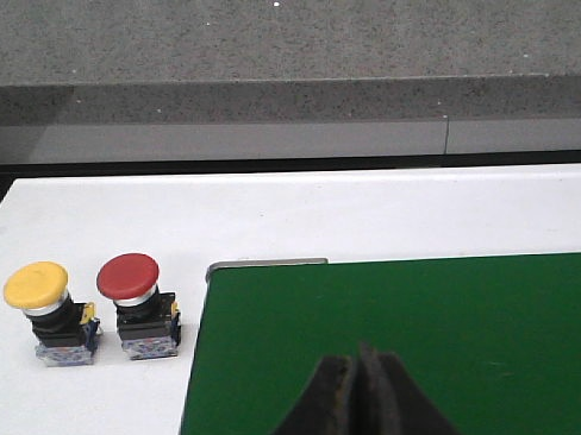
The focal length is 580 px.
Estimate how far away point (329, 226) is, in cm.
50.7
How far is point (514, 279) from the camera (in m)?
0.369
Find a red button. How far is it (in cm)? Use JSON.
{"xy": [129, 276], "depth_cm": 37.4}
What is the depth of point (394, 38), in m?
0.539
